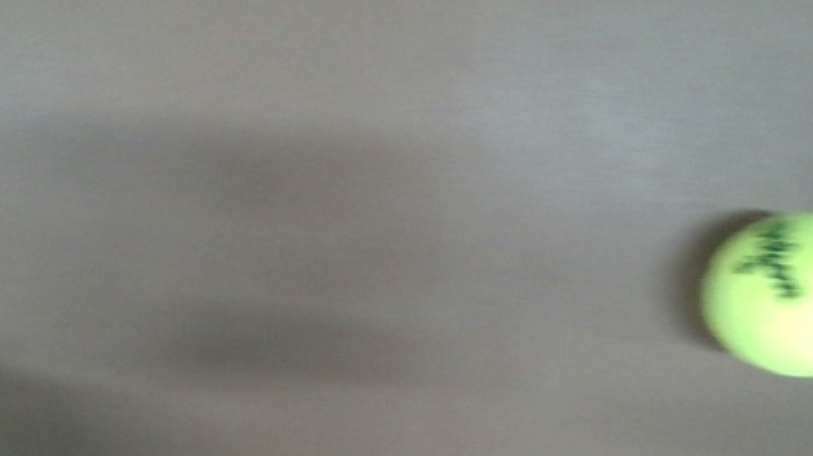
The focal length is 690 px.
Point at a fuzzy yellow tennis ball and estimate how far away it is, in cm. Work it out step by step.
Position in the image: (801, 295)
Opposite edges: (801, 213), (801, 377)
Apparent size = 377 - 213 = 164 px
Physical size ≈ 6.7 cm
Depth = focal length * physical size / apparent size = 690 * 6.7 / 164 = 28.2 cm
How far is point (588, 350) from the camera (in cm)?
33.7
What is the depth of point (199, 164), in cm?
34.4
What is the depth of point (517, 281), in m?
0.334
